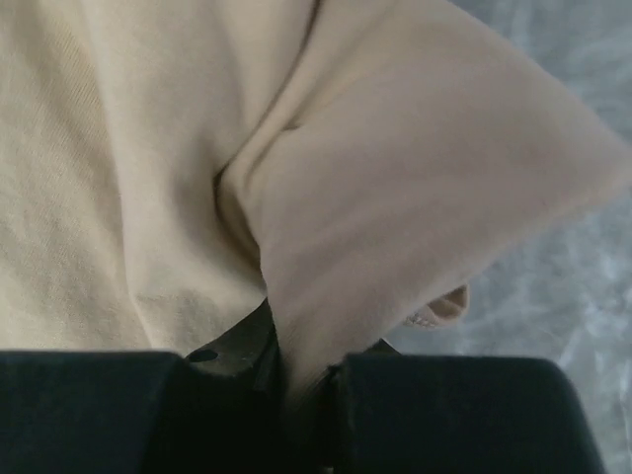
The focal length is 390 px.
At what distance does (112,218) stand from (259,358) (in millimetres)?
100

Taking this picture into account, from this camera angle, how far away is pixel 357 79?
0.405 ft

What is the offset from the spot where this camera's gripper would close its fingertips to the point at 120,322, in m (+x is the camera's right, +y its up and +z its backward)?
(-0.075, -0.016, -0.003)

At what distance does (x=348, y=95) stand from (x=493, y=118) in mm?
44

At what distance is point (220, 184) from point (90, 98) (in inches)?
1.95

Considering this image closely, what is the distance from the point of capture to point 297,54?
12.5 cm

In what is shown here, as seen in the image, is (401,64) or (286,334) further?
(401,64)

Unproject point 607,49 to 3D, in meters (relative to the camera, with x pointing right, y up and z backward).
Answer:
(0.116, 0.076, -0.157)

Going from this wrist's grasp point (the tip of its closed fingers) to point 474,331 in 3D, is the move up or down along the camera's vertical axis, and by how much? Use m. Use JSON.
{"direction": "down", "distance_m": 0.030}

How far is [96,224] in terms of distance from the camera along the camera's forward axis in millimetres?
141

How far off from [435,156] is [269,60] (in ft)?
0.198

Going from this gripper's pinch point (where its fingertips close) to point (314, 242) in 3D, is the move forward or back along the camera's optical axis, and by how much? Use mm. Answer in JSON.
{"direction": "back", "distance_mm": 44}

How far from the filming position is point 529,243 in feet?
0.601

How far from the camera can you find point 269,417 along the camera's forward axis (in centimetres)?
6.1

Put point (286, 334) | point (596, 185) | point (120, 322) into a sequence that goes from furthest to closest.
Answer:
point (120, 322), point (596, 185), point (286, 334)

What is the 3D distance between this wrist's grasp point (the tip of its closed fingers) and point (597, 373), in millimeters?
190

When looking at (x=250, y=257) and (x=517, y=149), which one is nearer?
(x=517, y=149)

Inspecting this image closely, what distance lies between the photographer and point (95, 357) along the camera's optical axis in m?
0.034

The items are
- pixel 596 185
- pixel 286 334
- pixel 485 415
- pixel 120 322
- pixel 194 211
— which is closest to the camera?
pixel 485 415

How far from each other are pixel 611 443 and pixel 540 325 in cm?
12.2

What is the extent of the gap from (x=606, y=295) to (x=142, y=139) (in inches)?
9.07

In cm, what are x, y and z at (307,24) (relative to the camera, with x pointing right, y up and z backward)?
(-0.5, 6.7, -12.3)

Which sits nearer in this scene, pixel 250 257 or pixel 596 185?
pixel 596 185

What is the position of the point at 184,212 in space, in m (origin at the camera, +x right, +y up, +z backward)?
(-0.046, 0.007, -0.127)

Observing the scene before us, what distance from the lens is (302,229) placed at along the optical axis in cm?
10.9

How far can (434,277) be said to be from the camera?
0.299 feet

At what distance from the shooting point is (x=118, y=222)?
0.142 m
